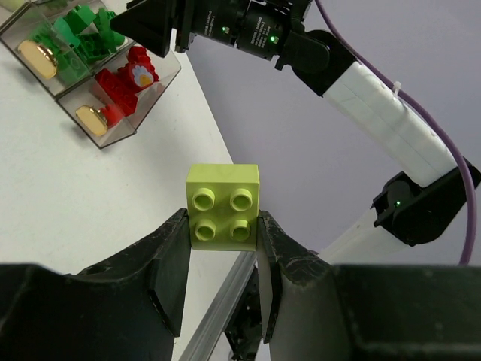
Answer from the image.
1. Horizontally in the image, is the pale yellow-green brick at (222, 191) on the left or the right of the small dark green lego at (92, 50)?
Right.
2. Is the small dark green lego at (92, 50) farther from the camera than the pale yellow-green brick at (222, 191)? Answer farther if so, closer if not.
Farther.
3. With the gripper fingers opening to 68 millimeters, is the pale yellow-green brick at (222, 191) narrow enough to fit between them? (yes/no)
Yes.
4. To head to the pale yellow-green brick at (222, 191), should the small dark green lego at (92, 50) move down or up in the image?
Down.
